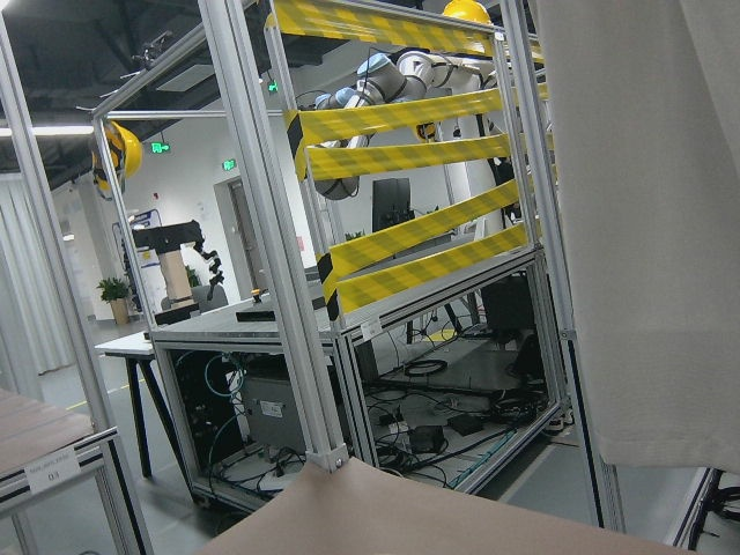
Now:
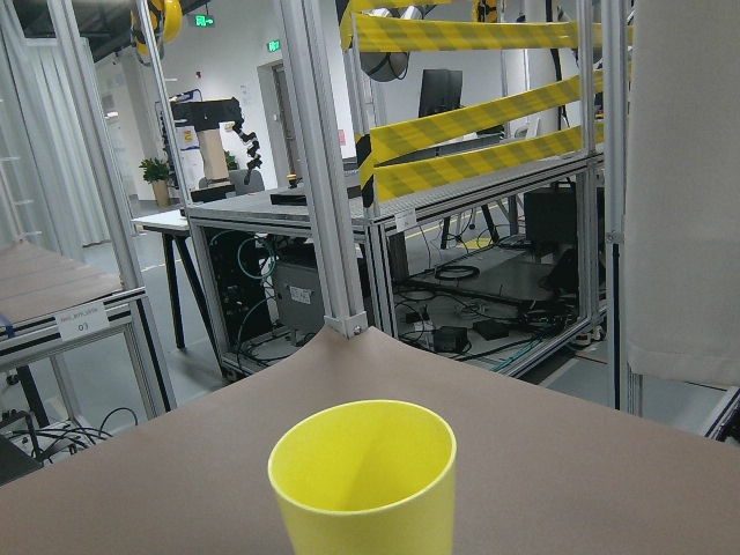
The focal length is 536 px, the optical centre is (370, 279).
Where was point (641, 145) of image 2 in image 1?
[577, 252]
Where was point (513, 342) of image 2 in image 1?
[489, 436]
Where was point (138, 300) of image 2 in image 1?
[110, 441]
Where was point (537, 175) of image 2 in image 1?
[490, 271]
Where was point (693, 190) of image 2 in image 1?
[629, 288]
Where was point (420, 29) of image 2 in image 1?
[367, 155]
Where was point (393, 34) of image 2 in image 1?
[343, 162]
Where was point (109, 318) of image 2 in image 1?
[80, 464]
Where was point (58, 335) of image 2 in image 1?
[27, 488]
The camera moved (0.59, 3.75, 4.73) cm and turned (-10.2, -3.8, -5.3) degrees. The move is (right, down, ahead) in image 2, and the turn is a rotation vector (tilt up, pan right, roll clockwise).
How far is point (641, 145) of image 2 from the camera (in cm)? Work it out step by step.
In image 1: (577, 252)
Lens distortion: small
Corrected for the turn = (577, 252) rotated by (10.2, 3.8, 5.3) degrees = (631, 175)
Shift in y = 175 - 145 = 30 px
Pixels from centre = 175 - 279 = -104 px
Depth = (focal length * move down - pixels from centre * move ahead) / shift = (536 * 3.75 - (-104) * 4.73) / 30 = (2010 - (-491.92)) / 30 = 2501.92 / 30 = 83.4 cm
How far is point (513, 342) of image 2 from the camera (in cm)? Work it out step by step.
In image 1: (489, 436)
Lens distortion: small
Corrected for the turn = (489, 436) rotated by (10.2, 3.8, 5.3) degrees = (511, 350)
Shift in y = 350 - 342 = 8 px, too small to triangulate
Estimated depth ≈ 221.9 cm
